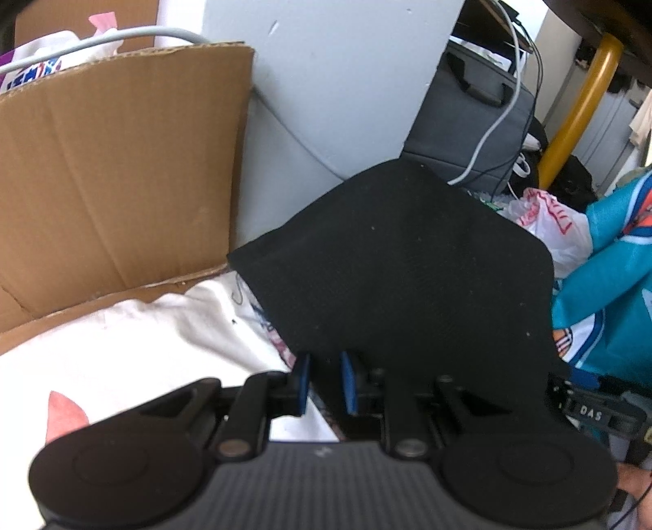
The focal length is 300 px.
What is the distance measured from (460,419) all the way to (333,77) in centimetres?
24.1

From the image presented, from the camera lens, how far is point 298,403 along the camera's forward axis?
0.298 feet

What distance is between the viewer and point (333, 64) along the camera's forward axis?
0.624ft

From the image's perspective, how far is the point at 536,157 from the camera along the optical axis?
2.167 feet

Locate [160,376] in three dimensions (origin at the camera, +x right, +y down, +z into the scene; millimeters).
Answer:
(-118, 67, 185)

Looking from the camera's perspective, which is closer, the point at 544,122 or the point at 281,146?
the point at 281,146

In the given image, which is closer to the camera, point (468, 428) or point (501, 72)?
point (468, 428)

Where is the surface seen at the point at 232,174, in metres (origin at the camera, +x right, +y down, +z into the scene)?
(-0.063, -0.074, 0.189)

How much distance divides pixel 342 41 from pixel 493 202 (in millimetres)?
515

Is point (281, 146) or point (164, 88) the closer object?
point (164, 88)

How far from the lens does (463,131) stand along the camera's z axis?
459 millimetres

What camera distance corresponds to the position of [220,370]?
19.9cm

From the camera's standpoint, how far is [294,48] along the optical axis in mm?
169

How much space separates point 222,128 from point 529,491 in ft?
0.652

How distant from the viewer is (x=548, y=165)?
0.651 m

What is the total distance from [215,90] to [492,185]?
62.0 centimetres

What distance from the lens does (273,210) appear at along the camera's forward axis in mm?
264

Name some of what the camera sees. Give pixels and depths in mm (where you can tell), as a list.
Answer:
- cardboard box (118, 154): 131 mm
- black garment (408, 277)
- teal jersey (611, 285)
- white garment (134, 338): 192 mm
- yellow table leg (578, 105)
- grey bag (468, 122): 449 mm
